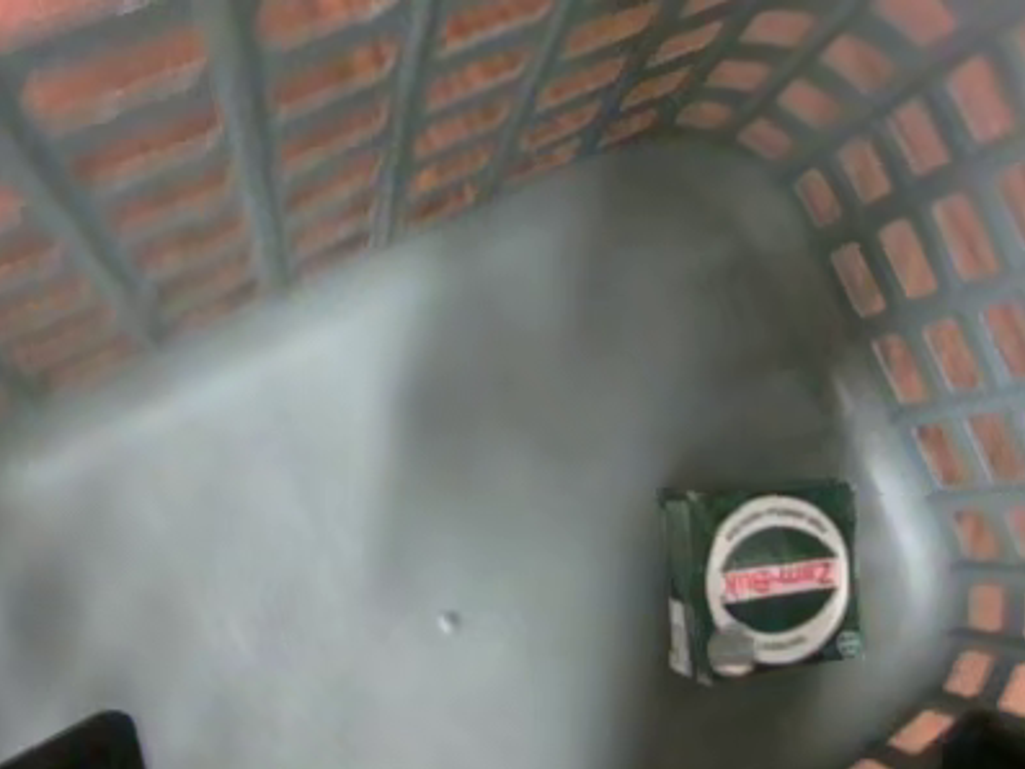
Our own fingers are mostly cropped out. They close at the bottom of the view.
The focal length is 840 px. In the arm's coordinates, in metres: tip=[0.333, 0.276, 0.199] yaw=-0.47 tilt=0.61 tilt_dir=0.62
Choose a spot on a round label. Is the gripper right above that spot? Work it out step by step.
Round label: pixel (778, 558)
Spot straight below the gripper: (357, 613)
Gap right in the image ≈ 0.134 m
Gap up in the image ≈ 0.019 m
Image right, in the arm's axes = (cos(yaw), sin(yaw)) = (cos(-0.47), sin(-0.47)) = (0.892, -0.453)
Image up, in the arm's axes = (-sin(yaw), cos(yaw)) = (0.453, 0.892)
Move = gap right · image right + gap up · image up = 0.134 · (0.892, -0.453) + 0.019 · (0.453, 0.892) = (0.128, -0.044) m
Target = tip + move = (0.333, 0.276) + (0.128, -0.044) = (0.461, 0.232) m
Distance to move = √(0.128² + (-0.044)²) = 0.135 m
Lined up (within 0.02 m)? 0.135 ≥ 0.02, so no
